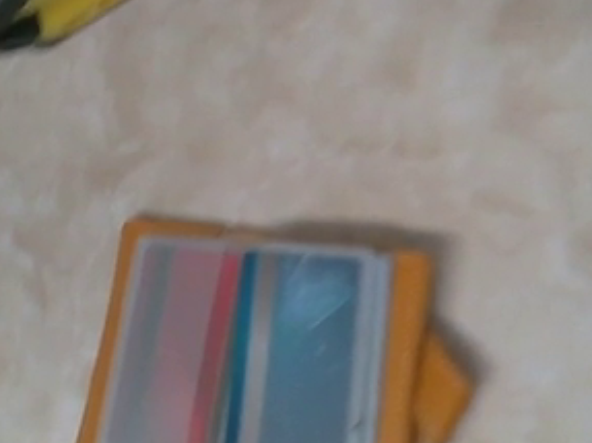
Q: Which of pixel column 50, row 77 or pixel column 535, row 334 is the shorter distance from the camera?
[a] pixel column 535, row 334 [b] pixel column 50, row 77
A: a
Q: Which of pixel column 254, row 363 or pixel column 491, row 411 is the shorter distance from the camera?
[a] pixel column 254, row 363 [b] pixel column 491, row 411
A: b
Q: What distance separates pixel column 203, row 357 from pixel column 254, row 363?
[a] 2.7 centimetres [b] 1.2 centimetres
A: a
